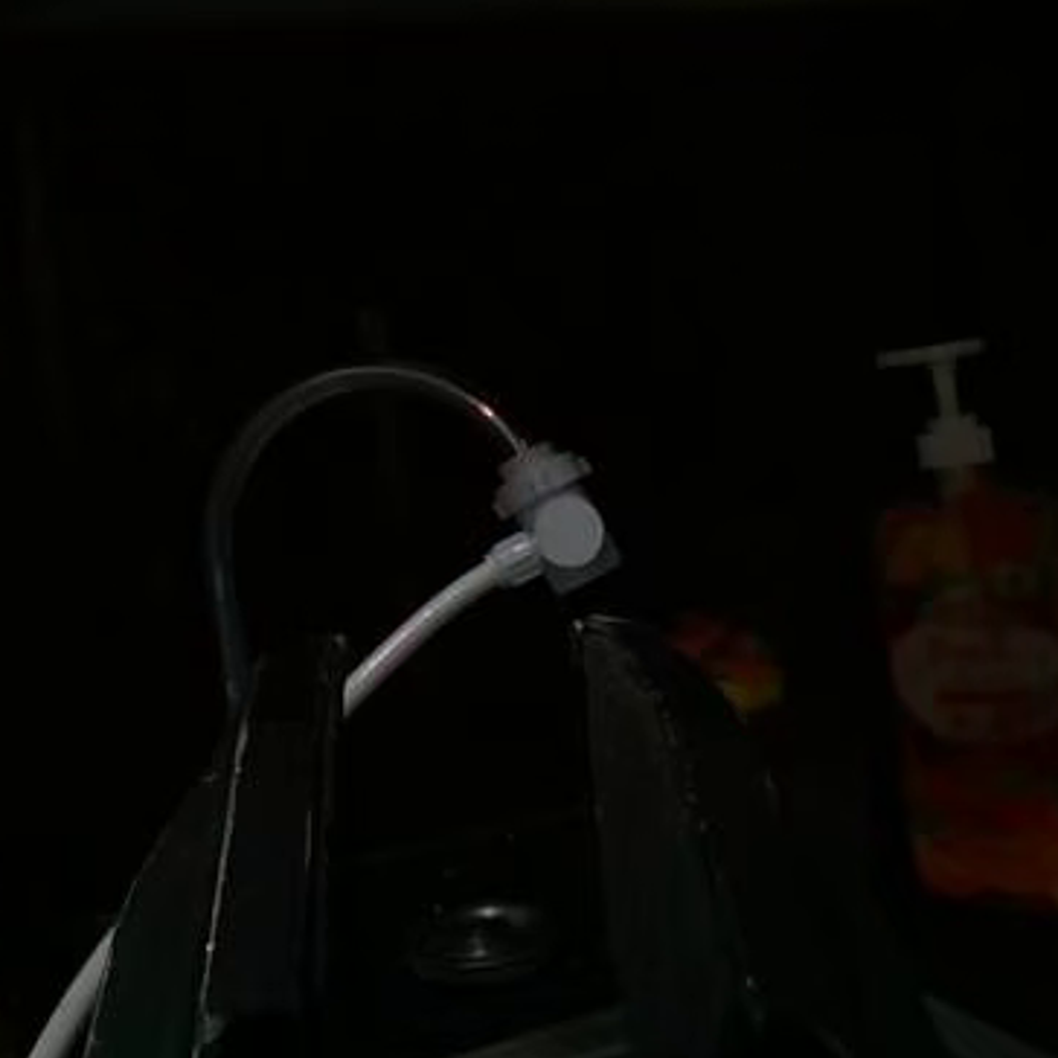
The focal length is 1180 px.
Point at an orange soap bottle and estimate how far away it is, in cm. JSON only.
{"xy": [1010, 797], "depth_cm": 54.3}
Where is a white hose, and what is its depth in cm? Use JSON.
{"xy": [513, 559], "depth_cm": 49.0}
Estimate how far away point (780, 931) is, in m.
0.068
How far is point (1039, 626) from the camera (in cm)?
54.0
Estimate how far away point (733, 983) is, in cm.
6.5
